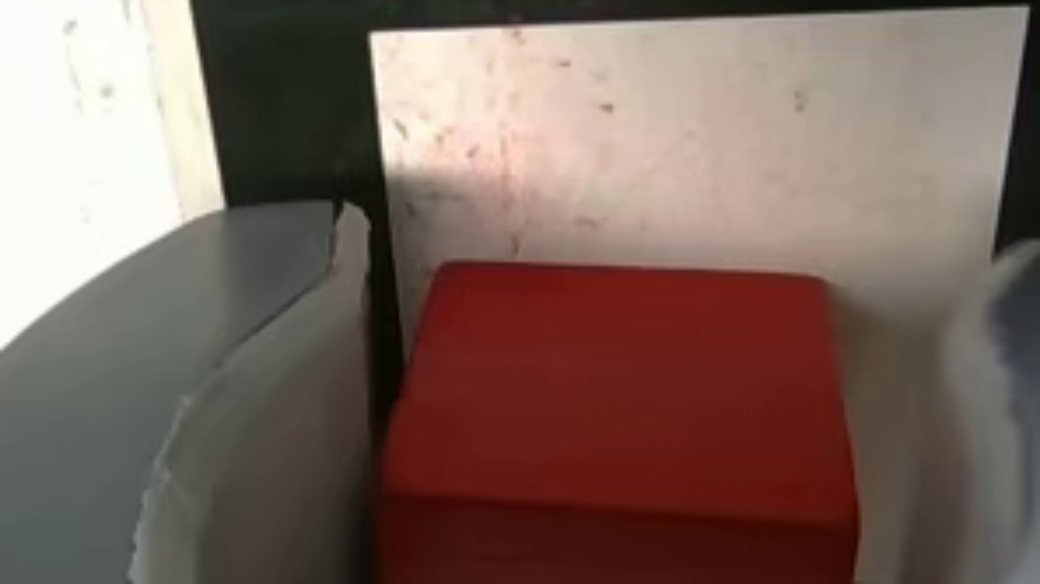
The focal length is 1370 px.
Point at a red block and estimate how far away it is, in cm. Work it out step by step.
Location: (614, 491)
Endpoints: (379, 510), (856, 510)
Size in pixels = 856 - 379 = 477 px
Physical size ≈ 3.9 cm
Distance from the camera = focal length · physical size / size in pixels = 1370 · 3.9 / 477 = 11.2 cm
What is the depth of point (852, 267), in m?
0.140
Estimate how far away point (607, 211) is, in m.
0.142
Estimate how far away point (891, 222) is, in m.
0.137
